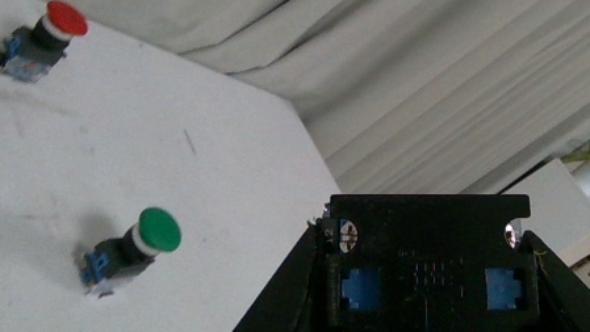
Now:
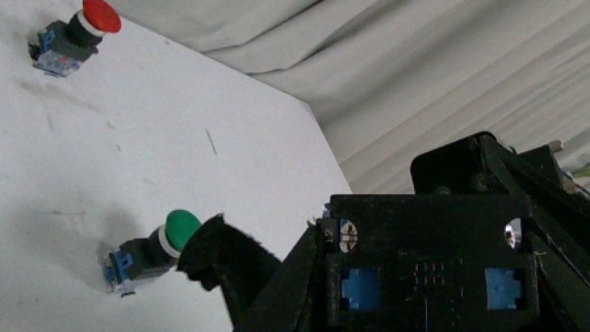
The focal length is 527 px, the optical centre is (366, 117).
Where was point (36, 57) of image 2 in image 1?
[3, 63]
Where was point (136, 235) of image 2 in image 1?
[111, 235]
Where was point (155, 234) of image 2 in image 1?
[129, 233]
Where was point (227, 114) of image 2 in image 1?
[207, 114]
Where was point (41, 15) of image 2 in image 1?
[6, 21]
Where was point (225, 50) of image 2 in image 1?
[200, 50]
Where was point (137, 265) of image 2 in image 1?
[113, 265]
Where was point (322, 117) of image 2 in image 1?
[305, 114]
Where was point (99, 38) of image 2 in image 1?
[66, 42]
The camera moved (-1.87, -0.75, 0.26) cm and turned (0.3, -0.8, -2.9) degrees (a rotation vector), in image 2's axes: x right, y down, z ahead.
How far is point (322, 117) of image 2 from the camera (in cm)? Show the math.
In image 1: (305, 114)
Lens distortion: small
With the camera's turn undone = (305, 114) rotated by (-0.3, 0.8, 2.9) degrees = (313, 114)
Disparity in x = 313 - 322 = -9 px, too small to triangulate
Depth ≈ 103.6 cm
